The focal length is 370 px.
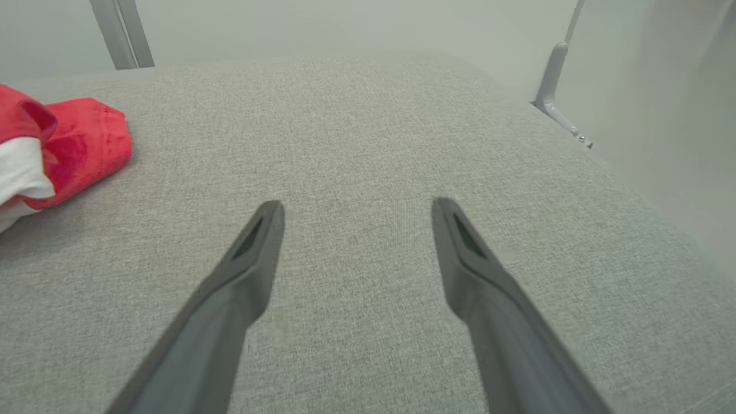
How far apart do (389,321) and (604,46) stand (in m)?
2.89

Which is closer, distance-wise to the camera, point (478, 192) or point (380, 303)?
point (380, 303)

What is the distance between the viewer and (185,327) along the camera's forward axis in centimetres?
6.7

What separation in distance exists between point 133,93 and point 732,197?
1856 mm

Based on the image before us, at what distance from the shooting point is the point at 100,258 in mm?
205

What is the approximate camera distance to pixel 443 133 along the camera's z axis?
0.33m

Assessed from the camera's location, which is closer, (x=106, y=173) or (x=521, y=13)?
(x=106, y=173)

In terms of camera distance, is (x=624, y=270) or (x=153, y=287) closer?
(x=153, y=287)

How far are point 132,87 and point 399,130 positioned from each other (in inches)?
10.97

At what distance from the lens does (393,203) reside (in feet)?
0.85

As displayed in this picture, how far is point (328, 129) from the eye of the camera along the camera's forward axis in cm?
31.5

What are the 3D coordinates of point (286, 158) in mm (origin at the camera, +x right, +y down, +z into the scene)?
(-63, -37, 282)

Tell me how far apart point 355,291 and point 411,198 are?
84 millimetres

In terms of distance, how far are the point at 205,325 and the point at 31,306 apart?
0.619ft

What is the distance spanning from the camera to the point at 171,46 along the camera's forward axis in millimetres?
693

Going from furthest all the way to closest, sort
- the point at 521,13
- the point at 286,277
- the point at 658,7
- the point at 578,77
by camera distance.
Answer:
1. the point at 658,7
2. the point at 578,77
3. the point at 521,13
4. the point at 286,277

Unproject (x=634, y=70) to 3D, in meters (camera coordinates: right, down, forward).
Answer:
(1.559, -0.800, 2.180)

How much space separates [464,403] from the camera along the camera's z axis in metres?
0.18

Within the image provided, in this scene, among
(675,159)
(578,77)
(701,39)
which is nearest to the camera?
(675,159)

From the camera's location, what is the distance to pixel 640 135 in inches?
65.53

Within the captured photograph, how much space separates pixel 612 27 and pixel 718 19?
0.97 metres

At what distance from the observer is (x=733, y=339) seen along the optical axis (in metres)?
0.21

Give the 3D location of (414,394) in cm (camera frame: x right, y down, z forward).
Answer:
(2.1, 8.7, 17.8)
